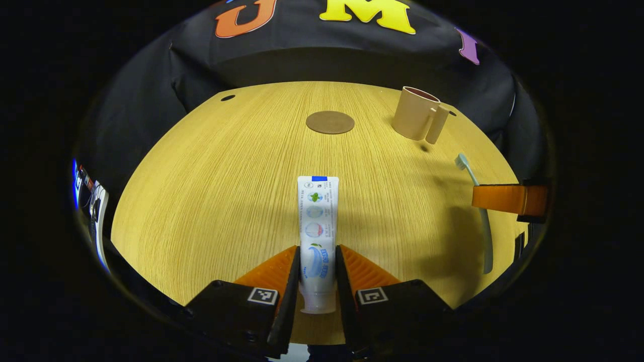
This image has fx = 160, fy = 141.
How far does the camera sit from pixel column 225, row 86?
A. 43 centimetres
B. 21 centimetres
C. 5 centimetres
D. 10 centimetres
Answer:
A
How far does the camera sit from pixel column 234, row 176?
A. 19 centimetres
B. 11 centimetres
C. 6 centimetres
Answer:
A
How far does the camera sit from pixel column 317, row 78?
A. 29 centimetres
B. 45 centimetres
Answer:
B
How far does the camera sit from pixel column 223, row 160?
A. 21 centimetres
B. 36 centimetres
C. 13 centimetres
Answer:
A
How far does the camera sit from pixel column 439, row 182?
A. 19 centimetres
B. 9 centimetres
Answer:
A
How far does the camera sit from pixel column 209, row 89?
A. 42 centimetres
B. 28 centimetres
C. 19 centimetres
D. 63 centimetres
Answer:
A
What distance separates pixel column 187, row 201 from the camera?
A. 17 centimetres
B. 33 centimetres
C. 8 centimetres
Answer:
A
